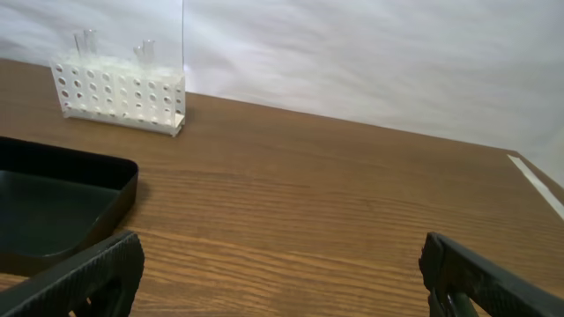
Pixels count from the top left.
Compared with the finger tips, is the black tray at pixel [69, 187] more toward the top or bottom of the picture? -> The black tray at pixel [69, 187] is nearer the top of the picture than the finger tips.
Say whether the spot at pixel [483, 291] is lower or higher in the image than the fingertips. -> The spot at pixel [483, 291] is lower in the image.
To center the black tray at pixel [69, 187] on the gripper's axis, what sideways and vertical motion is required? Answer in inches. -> The alignment correction needed for the black tray at pixel [69, 187] in the gripper's frame is 9.6 in left and 4.2 in down.
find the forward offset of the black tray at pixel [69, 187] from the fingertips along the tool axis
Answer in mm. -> The forward distance from the fingertips along the gripper's pointing direction to the black tray at pixel [69, 187] is 194 mm.
